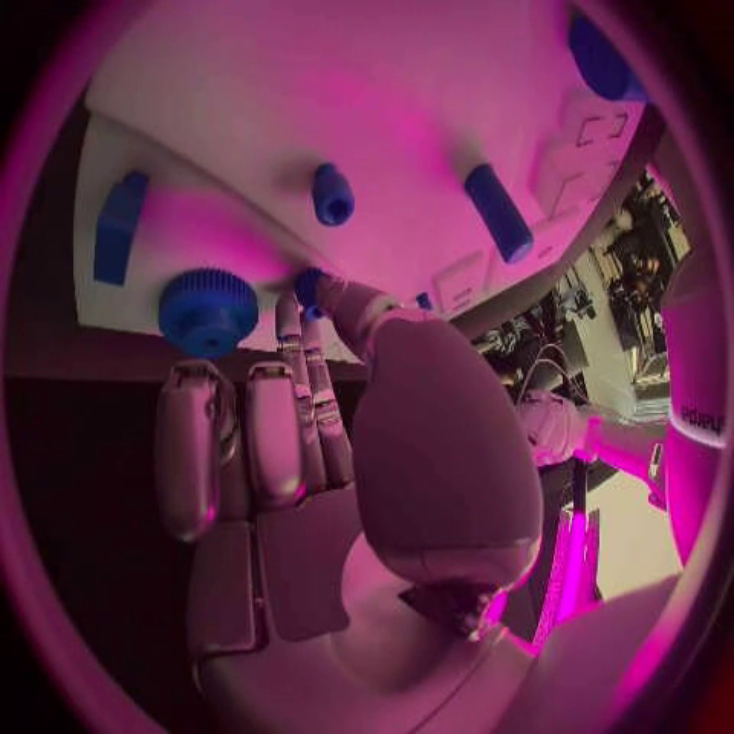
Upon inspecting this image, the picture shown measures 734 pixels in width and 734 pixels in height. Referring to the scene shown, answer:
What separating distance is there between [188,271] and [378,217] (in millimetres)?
98

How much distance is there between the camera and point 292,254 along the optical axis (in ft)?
0.337

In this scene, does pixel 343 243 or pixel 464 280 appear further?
pixel 464 280

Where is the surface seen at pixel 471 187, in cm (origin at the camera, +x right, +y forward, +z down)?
(5.2, 7.5, -6.8)

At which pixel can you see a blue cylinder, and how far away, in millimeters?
[500,211], 67 millimeters

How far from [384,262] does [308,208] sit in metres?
0.067

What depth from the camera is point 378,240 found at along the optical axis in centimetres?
10.5

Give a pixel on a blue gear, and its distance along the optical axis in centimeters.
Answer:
(207,311), 9.0 centimeters

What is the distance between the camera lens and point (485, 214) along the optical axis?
2.88 inches

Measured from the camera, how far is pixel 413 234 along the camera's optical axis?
10.9cm

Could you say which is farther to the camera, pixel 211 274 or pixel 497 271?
pixel 497 271

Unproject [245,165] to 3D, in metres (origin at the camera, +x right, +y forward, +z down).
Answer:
(-0.036, 0.046, -0.050)

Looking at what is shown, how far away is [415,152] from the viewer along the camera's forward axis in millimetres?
61

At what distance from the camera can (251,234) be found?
3.15 inches

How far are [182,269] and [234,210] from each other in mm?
41

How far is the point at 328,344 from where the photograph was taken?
23.2 cm

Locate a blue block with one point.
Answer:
[118,228]

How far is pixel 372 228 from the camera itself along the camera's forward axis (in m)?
0.094

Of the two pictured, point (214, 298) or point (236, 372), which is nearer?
point (214, 298)

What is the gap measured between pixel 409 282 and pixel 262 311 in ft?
0.383

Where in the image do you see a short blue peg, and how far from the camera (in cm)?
[331,193], 5.4 cm
